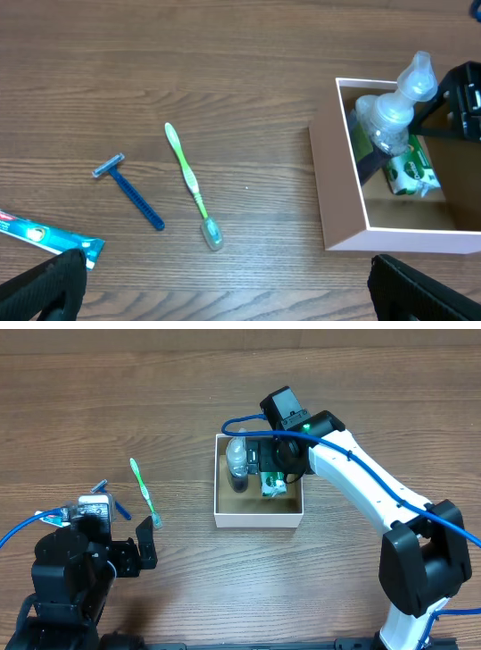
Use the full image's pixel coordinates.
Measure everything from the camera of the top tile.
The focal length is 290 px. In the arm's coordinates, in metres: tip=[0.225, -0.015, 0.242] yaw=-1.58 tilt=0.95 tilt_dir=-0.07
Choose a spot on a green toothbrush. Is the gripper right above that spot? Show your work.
Green toothbrush: at (191, 182)
Where the gripper would land: (206, 300)
Gap right in the image: about -0.026 m
Gap up in the image: about 0.135 m
Image right, in the arm's axes = (cos(yaw), sin(yaw)) = (cos(-1.58), sin(-1.58)) = (-0.009, -1.000)
Image up, in the arm's axes = (-sin(yaw), cos(yaw)) = (1.000, -0.009)
Move = gap right * image right + gap up * image up = -0.026 * (-0.009, -1.000) + 0.135 * (1.000, -0.009) = (0.135, 0.025) m
New position = tip + move = (0.225, -0.015) + (0.135, 0.025) = (0.360, 0.010) m
Length of the move = sqrt(0.135^2 + 0.025^2) = 0.137 m
Lined up (within 0.02 m)? 0.137 >= 0.02, so no
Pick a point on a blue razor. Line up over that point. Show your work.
Blue razor: at (133, 191)
Where the gripper would land: (206, 300)
Gap right in the image: about -0.096 m
Gap up in the image: about 0.120 m
Image right, in the arm's axes = (cos(yaw), sin(yaw)) = (cos(-1.58), sin(-1.58)) = (-0.009, -1.000)
Image up, in the arm's axes = (-sin(yaw), cos(yaw)) = (1.000, -0.009)
Move = gap right * image right + gap up * image up = -0.096 * (-0.009, -1.000) + 0.120 * (1.000, -0.009) = (0.121, 0.095) m
New position = tip + move = (0.225, -0.015) + (0.121, 0.095) = (0.346, 0.080) m
Length of the move = sqrt(0.121^2 + 0.095^2) = 0.154 m
Lined up before moving (within 0.02 m)? 0.154 >= 0.02, so no
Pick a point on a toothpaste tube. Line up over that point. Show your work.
Toothpaste tube: at (37, 234)
Where the gripper would land: (206, 300)
Gap right in the image: about -0.189 m
Gap up in the image: about 0.061 m
Image right, in the arm's axes = (cos(yaw), sin(yaw)) = (cos(-1.58), sin(-1.58)) = (-0.009, -1.000)
Image up, in the arm's axes = (-sin(yaw), cos(yaw)) = (1.000, -0.009)
Move = gap right * image right + gap up * image up = -0.189 * (-0.009, -1.000) + 0.061 * (1.000, -0.009) = (0.063, 0.188) m
New position = tip + move = (0.225, -0.015) + (0.063, 0.188) = (0.288, 0.173) m
Length of the move = sqrt(0.063^2 + 0.188^2) = 0.198 m
Lined up before moving (within 0.02 m)? 0.198 >= 0.02, so no
